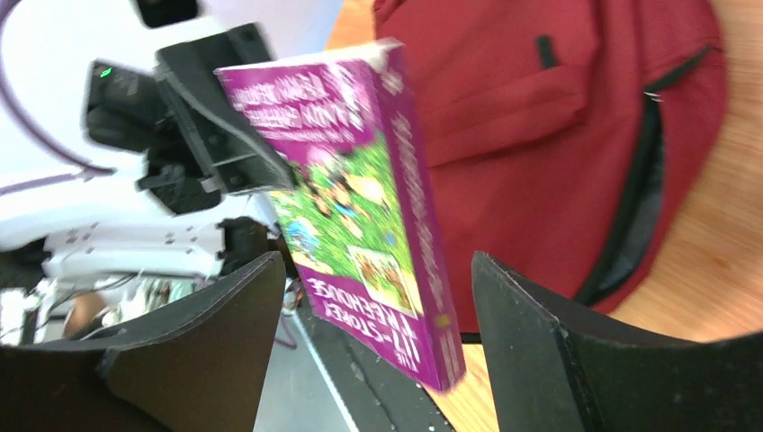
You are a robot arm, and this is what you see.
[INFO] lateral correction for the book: left
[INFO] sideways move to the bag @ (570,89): 15 cm right
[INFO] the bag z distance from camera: 28 cm
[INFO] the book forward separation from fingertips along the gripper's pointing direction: 6 cm
